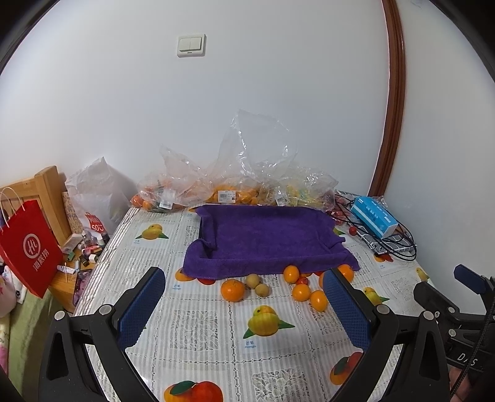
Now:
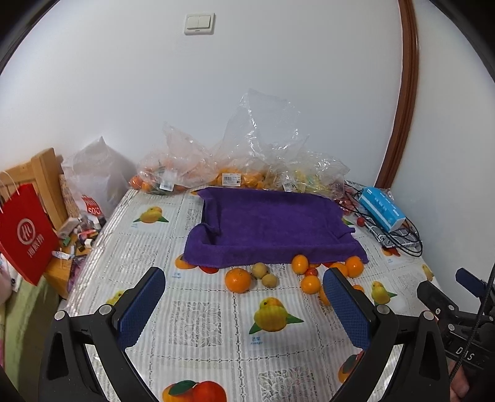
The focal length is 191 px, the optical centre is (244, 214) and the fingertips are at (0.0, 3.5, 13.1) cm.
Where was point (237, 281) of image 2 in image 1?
[232, 291]
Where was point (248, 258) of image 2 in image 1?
[242, 270]
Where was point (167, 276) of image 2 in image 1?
[168, 287]
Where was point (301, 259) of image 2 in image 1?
[292, 269]
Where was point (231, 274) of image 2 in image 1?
[226, 284]
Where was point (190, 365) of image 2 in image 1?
[189, 367]
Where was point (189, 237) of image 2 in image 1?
[187, 252]
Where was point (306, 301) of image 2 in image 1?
[298, 308]
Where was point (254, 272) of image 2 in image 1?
[247, 283]
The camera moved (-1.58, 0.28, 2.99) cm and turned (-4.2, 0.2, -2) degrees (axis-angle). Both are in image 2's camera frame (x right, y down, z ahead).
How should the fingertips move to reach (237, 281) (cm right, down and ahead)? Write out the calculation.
In image 1: (232, 291)
Lens distortion: small
Corrected for the turn = (232, 291) rotated by (4.2, -0.2, 2) degrees = (229, 275)
Disparity in x = 229 - 237 = -8 px, too small to triangulate
Depth ≈ 28.0 cm
Right of the camera ≈ -1.0 cm
Down from the camera ≈ 10.3 cm
From the fingertips = (right, down, depth) - fingertips = (-1.0, 10.3, 28.0) - (0.0, 3.5, 13.1) = (-1.0, 6.8, 14.9) cm
Between the fingers? no
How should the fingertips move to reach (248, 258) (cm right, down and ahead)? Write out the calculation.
In image 1: (242, 270)
Lens distortion: small
Corrected for the turn = (242, 270) rotated by (4.2, -0.2, 2) degrees = (240, 255)
Disparity in x = 240 - 248 = -8 px, too small to triangulate
Depth ≈ 33.3 cm
Right of the camera ≈ 0.7 cm
Down from the camera ≈ 7.9 cm
From the fingertips = (right, down, depth) - fingertips = (0.7, 7.9, 33.3) - (0.0, 3.5, 13.1) = (0.7, 4.4, 20.2) cm
Between the fingers? no
